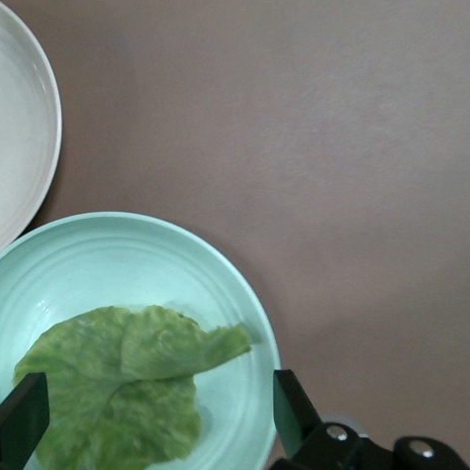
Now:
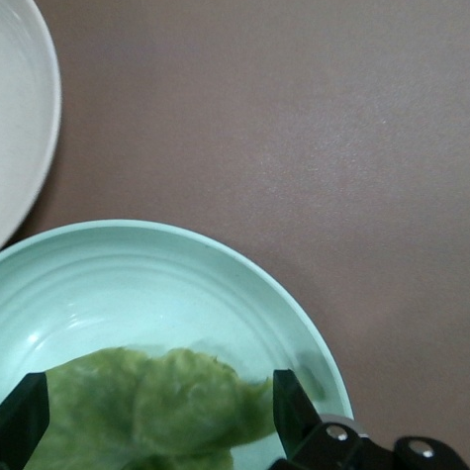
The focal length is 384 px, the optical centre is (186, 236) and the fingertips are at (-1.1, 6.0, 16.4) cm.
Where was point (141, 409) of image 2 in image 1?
[126, 349]
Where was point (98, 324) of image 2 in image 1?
[94, 289]
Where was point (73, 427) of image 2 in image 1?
[77, 364]
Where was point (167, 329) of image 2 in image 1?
[146, 292]
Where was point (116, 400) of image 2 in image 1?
[108, 344]
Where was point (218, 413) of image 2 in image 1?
[181, 350]
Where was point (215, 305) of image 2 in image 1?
[181, 274]
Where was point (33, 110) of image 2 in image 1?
[40, 125]
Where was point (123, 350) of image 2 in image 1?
[113, 308]
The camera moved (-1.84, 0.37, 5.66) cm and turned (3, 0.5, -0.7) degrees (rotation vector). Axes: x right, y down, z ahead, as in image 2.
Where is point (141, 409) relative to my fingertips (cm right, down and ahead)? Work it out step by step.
Match in image 1: (126, 349)
Lens distortion: small
Corrected for the turn = (126, 349) rotated by (-3, -0.5, 0.7) degrees = (120, 371)
Shift in y = 371 - 409 = -38 px
Pixels from centre = 371 - 236 = 135 px
Depth = (focal length × move down - pixels from centre × move ahead) / shift = (384 × 0.37 - 135 × 5.66) / (-38) = (142.08 - 764.1) / (-38) = -622.02 / (-38) = 16.4 cm
Right of the camera = (x - centre x) × depth / focal length = (141 - 186) × 16.4 / 384 = -1.9 cm
Down from the camera = (y - centre y) × depth / focal length = (409 - 236) × 16.4 / 384 = 7.4 cm
Offset = (right, down, depth) - fingertips = (-1.9, 7.4, 16.4) - (-1.1, 6.0, 16.4) = (-0.8, 1.4, 0.0) cm
Between the fingers? maybe
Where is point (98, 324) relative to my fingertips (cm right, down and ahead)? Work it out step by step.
Match in image 1: (94, 289)
Lens distortion: small
Corrected for the turn = (94, 289) rotated by (-3, -0.5, 0.7) degrees = (89, 309)
Shift in y = 309 - 324 = -15 px
Pixels from centre = 309 - 236 = 73 px
Depth = (focal length × move down - pixels from centre × move ahead) / shift = (384 × 0.37 - 73 × 5.66) / (-15) = (142.08 - 413.18) / (-15) = -271.1 / (-15) = 18.1 cm
Right of the camera = (x - centre x) × depth / focal length = (98 - 186) × 18.1 / 384 = -4.1 cm
Down from the camera = (y - centre y) × depth / focal length = (324 - 236) × 18.1 / 384 = 4.1 cm
Offset = (right, down, depth) - fingertips = (-4.1, 4.1, 18.1) - (-1.1, 6.0, 16.4) = (-3.0, -1.9, 1.7) cm
Between the fingers? no
